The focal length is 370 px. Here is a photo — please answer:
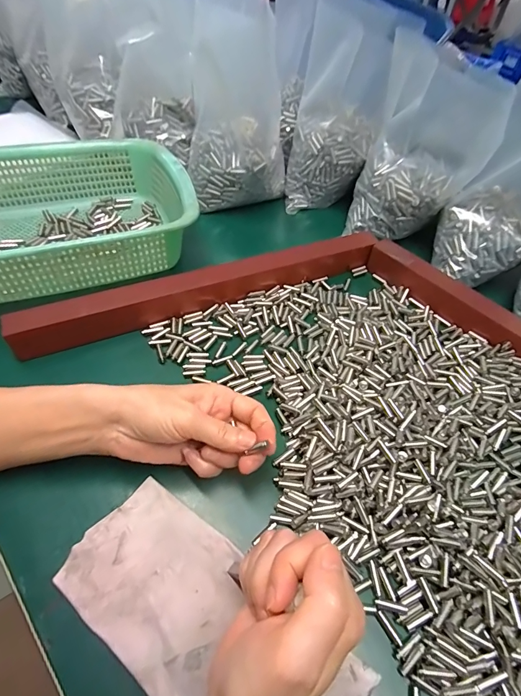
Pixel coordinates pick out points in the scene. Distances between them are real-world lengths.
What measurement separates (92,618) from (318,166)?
20.50 inches

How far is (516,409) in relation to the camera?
33.5 centimetres

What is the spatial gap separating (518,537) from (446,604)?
7.6 centimetres

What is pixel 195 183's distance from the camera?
1.637ft

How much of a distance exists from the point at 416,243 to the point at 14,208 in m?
0.523

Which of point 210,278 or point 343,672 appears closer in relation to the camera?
point 343,672

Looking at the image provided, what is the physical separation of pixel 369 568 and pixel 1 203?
565 millimetres

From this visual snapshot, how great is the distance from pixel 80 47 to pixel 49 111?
0.122 meters

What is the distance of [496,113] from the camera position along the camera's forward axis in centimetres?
36.5

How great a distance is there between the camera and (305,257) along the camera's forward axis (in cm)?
41.9

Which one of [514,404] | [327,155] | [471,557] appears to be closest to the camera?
[471,557]

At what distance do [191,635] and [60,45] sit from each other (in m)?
0.786

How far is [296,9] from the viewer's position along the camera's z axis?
479 mm

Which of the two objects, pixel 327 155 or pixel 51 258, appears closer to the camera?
pixel 51 258

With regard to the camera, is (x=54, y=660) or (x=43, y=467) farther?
(x=43, y=467)

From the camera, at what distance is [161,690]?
218 mm

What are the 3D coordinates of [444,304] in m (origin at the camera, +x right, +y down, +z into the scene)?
(0.208, -0.049, 0.410)

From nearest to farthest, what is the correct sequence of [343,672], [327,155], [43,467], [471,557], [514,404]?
[343,672] → [471,557] → [43,467] → [514,404] → [327,155]

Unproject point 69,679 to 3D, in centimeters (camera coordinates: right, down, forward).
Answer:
(-11.0, 19.1, 22.2)

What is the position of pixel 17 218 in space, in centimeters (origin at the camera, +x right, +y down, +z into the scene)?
(-30.7, -16.4, 48.1)

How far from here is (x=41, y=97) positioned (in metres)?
0.635

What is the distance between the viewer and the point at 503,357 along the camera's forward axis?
1.197 feet

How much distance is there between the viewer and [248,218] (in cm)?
54.0
